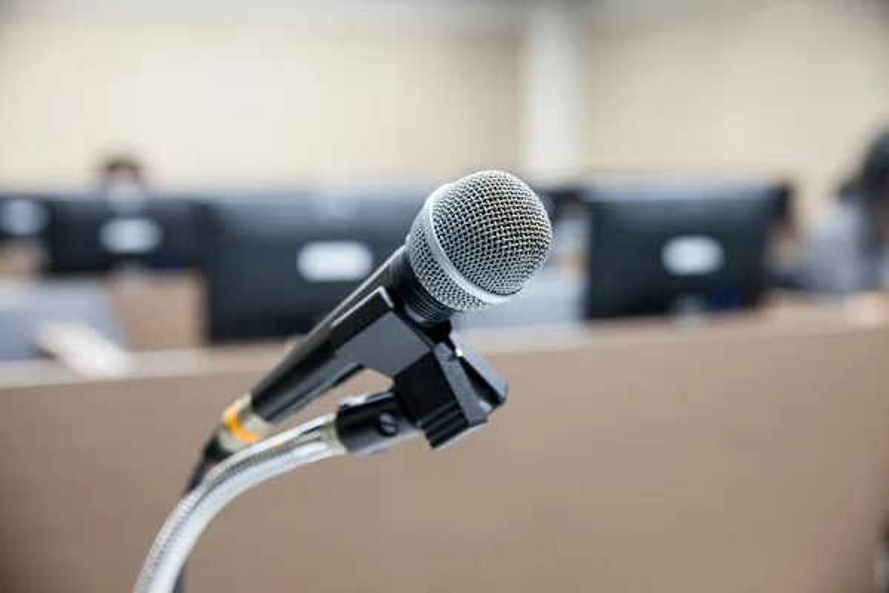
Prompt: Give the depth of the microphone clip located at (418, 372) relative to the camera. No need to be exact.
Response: Approximately 59 cm

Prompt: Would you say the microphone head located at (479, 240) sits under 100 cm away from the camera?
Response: Yes

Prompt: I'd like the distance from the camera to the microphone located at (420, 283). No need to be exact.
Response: Approximately 57 cm

